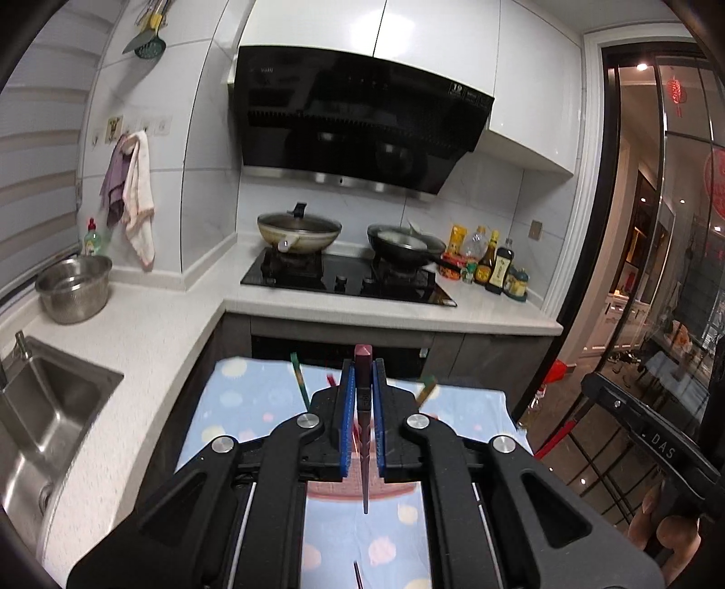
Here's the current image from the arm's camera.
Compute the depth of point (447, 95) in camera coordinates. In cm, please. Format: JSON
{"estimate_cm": 74.5}
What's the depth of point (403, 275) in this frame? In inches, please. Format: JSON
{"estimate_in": 43.7}
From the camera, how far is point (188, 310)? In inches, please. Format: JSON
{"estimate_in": 25.1}
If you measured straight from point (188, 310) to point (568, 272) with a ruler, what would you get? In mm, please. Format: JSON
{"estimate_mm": 1419}
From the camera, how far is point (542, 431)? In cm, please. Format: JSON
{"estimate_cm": 144.0}
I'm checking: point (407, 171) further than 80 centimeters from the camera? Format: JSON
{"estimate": true}
